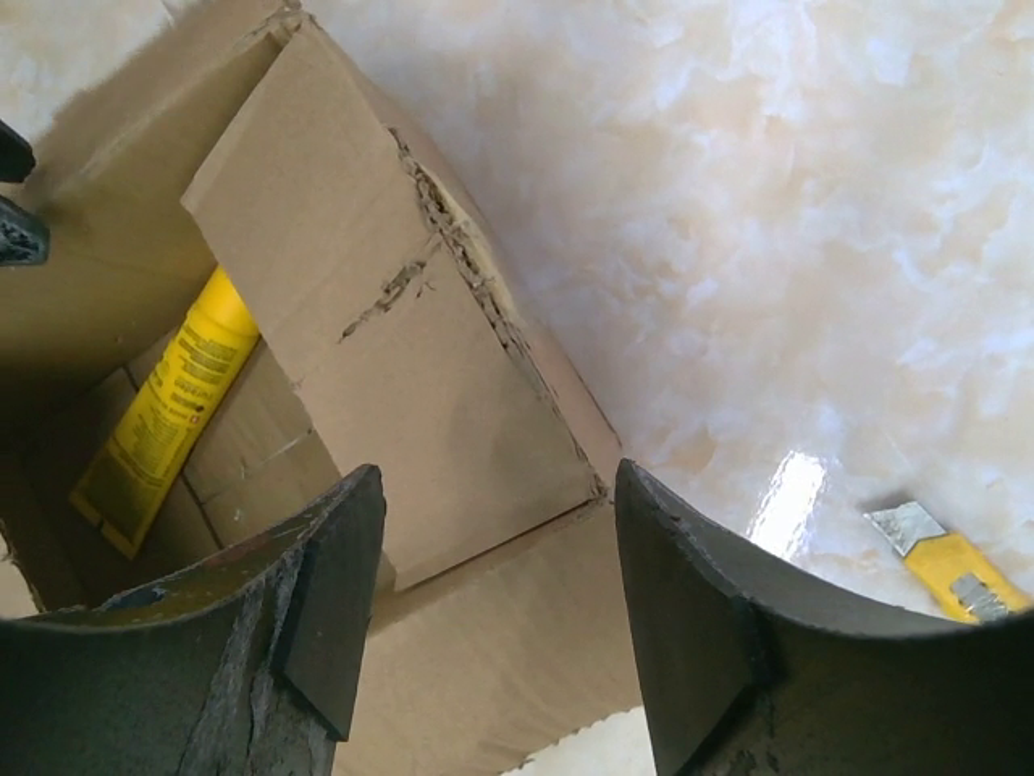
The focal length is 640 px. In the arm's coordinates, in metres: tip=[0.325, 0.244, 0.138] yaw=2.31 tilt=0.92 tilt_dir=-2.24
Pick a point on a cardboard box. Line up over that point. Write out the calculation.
Cardboard box: pixel (399, 359)
Where the gripper would land: (517, 470)
Gap right in the picture ~ -0.038 m
Gap up in the picture ~ 0.031 m
Picture right, in the arm's axes = (cos(yaw), sin(yaw)) = (cos(2.31), sin(2.31)) = (-0.674, 0.739)
Picture up, in the arm's axes = (-sin(yaw), cos(yaw)) = (-0.739, -0.674)
Move = gap right * picture right + gap up * picture up = -0.038 * (-0.674, 0.739) + 0.031 * (-0.739, -0.674) = (0.003, -0.049) m
Goal = tip + move = (0.325, 0.244) + (0.003, -0.049) = (0.328, 0.195) m
Distance to move = sqrt(0.003**2 + (-0.049)**2) = 0.049 m
Lined up before the move (within 0.02 m)? 0.049 >= 0.02, so no
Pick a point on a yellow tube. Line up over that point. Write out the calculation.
Yellow tube: pixel (120, 493)
Where the gripper would land: (517, 470)
Gap right in the picture ~ -0.203 m
Gap up in the picture ~ -0.024 m
Picture right, in the arm's axes = (cos(yaw), sin(yaw)) = (cos(2.31), sin(2.31)) = (-0.674, 0.739)
Picture up, in the arm's axes = (-sin(yaw), cos(yaw)) = (-0.739, -0.674)
Move = gap right * picture right + gap up * picture up = -0.203 * (-0.674, 0.739) + (-0.024) * (-0.739, -0.674) = (0.155, -0.134) m
Goal = tip + move = (0.325, 0.244) + (0.155, -0.134) = (0.480, 0.110) m
Distance to move = sqrt(0.155**2 + (-0.134)**2) = 0.205 m
Lined up before the move (within 0.02 m)? 0.205 >= 0.02, so no
